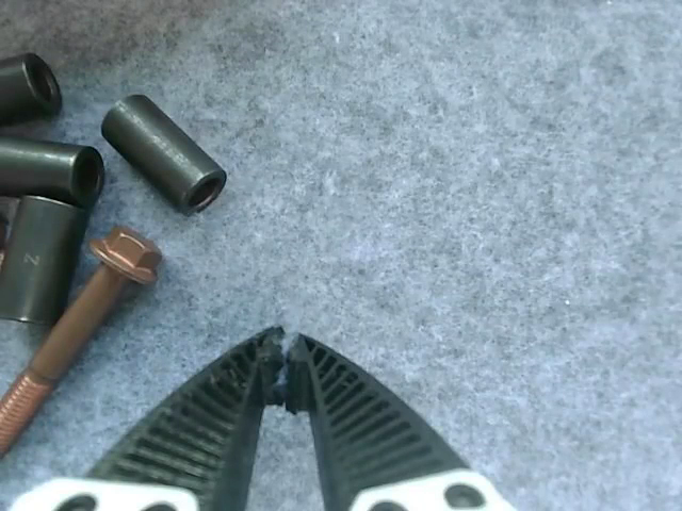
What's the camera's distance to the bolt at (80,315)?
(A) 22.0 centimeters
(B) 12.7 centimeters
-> B
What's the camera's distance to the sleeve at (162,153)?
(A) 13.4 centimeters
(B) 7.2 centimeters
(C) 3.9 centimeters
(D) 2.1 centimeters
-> A
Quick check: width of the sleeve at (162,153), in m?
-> 0.017 meters
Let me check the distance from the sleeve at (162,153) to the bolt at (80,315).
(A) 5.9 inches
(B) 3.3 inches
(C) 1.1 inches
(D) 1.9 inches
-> D
